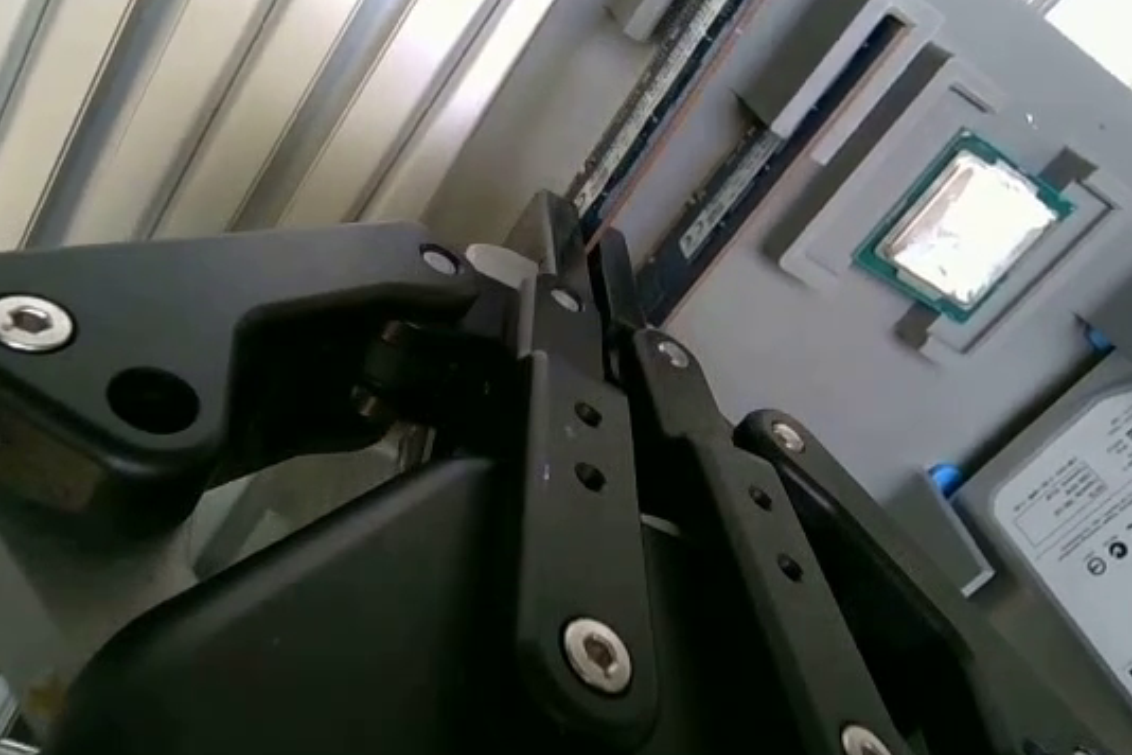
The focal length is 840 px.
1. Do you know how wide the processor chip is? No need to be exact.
4 centimetres.
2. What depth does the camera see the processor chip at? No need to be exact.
19 centimetres.
